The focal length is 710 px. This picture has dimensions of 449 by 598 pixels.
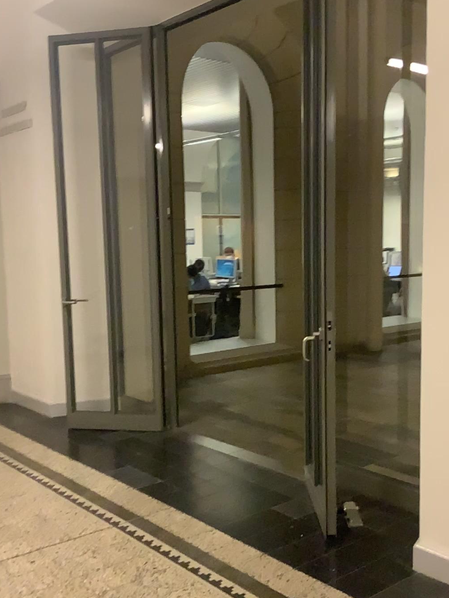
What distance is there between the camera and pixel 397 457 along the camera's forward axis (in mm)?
4332

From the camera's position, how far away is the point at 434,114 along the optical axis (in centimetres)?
302

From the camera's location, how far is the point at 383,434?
469cm

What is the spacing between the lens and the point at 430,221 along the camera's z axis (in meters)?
3.07

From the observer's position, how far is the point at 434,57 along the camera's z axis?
9.92 ft

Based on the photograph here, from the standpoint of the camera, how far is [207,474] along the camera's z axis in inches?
178

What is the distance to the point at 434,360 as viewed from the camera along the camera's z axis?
3107mm

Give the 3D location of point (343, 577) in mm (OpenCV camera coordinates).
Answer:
(530, 1238, 3110)

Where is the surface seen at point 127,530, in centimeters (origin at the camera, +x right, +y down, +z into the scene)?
(-51, 121, 369)

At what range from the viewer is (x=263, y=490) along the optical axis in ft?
13.8

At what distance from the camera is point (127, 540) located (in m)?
3.57

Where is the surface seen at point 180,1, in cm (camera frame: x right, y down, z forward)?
(-30, -201, 485)
